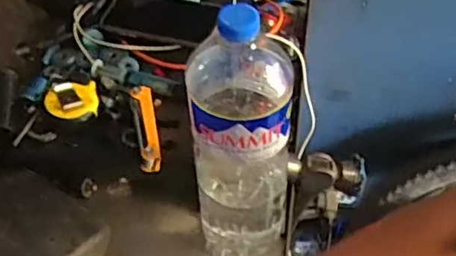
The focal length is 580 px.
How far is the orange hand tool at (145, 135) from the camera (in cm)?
66.0
